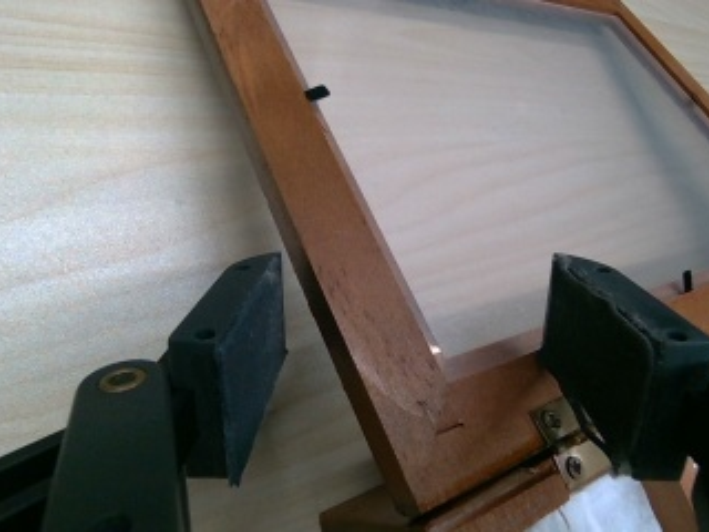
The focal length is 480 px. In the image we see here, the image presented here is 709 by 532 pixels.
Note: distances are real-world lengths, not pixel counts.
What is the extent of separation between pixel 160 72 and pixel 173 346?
0.354ft

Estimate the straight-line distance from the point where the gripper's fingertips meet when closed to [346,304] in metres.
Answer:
0.028

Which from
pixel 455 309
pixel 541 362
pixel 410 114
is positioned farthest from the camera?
pixel 410 114

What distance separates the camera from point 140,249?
12.3cm

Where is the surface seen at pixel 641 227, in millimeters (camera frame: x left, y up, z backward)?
(-139, 19, -225)

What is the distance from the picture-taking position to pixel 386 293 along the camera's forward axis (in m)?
0.099

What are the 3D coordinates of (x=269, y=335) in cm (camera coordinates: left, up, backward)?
(1.6, -1.3, -9.1)

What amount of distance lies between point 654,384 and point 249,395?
0.201ft

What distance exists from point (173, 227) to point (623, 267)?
18.4cm

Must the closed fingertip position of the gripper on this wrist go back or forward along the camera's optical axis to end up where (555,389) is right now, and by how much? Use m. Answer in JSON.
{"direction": "back", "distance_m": 0.026}

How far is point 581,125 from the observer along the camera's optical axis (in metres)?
0.238

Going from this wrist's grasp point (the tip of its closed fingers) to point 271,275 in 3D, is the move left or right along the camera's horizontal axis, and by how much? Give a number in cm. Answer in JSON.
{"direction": "left", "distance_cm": 3.1}

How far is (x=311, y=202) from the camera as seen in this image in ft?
0.306

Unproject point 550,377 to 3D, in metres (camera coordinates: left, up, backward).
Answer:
(-0.037, -0.021, -0.088)

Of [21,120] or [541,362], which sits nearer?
[541,362]

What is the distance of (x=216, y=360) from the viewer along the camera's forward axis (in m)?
0.068

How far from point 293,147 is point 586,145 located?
188 mm

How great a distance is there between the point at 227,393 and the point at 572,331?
5.9cm

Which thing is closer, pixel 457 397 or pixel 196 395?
pixel 196 395

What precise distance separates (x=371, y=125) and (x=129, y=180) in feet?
0.275

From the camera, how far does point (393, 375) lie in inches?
3.52

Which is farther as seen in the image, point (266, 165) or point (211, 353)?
point (266, 165)

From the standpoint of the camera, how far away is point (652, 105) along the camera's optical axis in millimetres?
285

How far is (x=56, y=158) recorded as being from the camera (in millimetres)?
122

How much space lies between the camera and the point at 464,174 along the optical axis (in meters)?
0.185

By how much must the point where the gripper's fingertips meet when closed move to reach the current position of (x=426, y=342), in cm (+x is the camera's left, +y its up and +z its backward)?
(0.0, -0.8, 1.8)

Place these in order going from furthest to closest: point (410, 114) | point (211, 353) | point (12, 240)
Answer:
1. point (410, 114)
2. point (12, 240)
3. point (211, 353)
